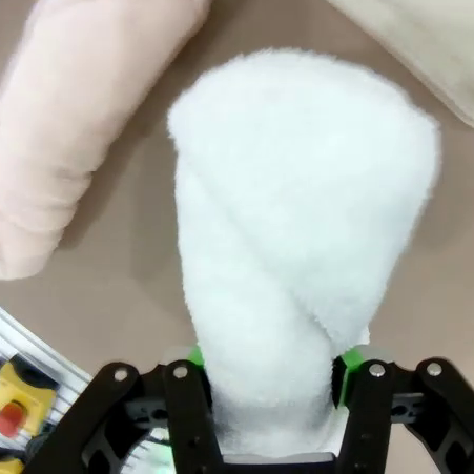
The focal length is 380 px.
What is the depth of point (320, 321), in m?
0.105
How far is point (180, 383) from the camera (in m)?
0.099
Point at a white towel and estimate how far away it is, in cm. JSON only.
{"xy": [307, 166], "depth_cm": 9.0}
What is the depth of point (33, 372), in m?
0.410
